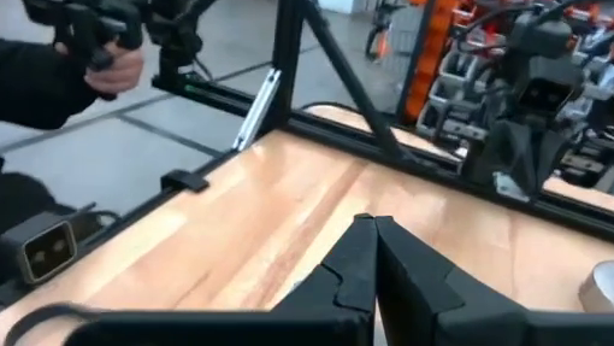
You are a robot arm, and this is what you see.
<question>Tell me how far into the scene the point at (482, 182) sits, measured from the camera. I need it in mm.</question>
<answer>601 mm.</answer>
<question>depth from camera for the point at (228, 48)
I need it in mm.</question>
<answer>3475 mm.</answer>
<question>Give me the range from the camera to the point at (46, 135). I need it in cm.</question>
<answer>211.3 cm.</answer>
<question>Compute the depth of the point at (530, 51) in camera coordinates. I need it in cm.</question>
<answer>39.8 cm.</answer>
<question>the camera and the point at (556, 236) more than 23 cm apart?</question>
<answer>Yep.</answer>
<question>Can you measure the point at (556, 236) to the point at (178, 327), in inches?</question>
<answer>24.9 in.</answer>
